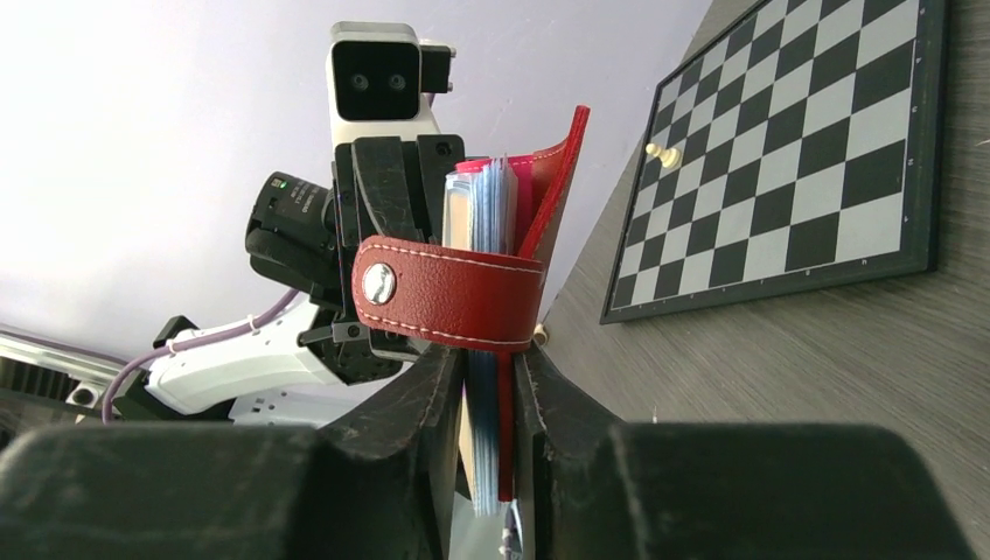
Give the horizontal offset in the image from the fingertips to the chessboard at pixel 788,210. Right 205 mm
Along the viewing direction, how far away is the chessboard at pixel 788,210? 348 mm
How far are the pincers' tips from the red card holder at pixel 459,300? 44 mm
